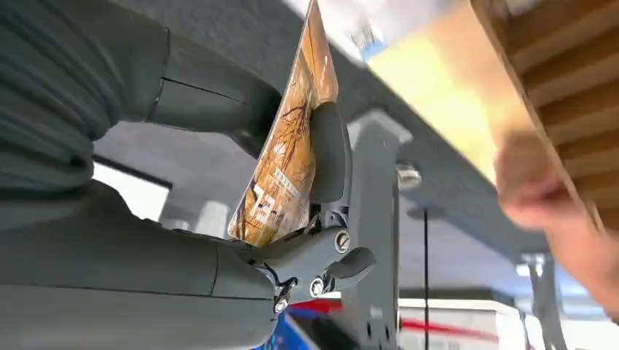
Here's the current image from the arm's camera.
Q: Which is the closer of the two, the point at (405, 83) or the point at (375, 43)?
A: point at (375, 43)
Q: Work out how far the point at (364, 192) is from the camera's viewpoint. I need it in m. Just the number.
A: 1.31
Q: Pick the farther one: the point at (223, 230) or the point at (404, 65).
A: point at (223, 230)
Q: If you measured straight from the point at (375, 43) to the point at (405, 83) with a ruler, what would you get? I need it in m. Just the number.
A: 0.08
